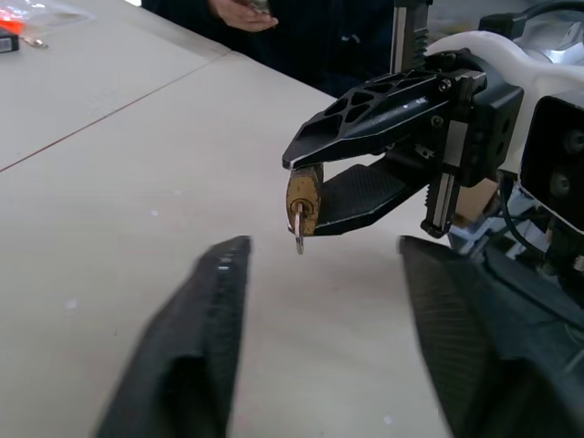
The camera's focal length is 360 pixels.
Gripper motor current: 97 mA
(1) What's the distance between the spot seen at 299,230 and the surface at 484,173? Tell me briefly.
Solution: Approximately 0.085 m.
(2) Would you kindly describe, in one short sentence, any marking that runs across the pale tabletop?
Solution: A thin, dark reddish line runs diagonally across it.
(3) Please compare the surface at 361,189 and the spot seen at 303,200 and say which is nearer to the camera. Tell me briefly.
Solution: I'd say the spot seen at 303,200.
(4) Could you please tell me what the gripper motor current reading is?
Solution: 97 mA
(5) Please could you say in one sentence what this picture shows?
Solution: A black robot gripper holds a small brass-coloured item with a thin silvery piece hanging from it above a pale table, with blurred gripper fingers in the foreground and a person behind.
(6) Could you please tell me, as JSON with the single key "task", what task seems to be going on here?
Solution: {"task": "holding a small object up in a gripper, possibly to pass it to another gripper"}
